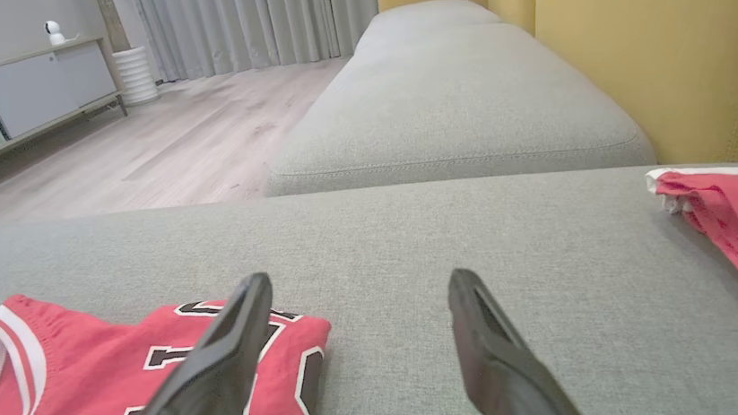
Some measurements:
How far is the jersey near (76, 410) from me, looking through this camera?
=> about 19.0cm
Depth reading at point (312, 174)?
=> about 63.4cm
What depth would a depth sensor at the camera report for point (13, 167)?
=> about 229.5cm
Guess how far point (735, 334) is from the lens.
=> about 22.0cm
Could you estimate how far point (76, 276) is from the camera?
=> about 35.8cm
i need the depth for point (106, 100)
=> about 280.0cm
